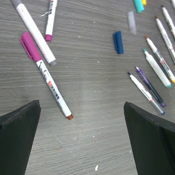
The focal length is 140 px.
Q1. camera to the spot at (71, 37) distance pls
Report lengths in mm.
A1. Roughly 232 mm.

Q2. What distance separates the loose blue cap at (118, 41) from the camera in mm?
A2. Roughly 267 mm.

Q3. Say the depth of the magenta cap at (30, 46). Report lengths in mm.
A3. Roughly 195 mm.

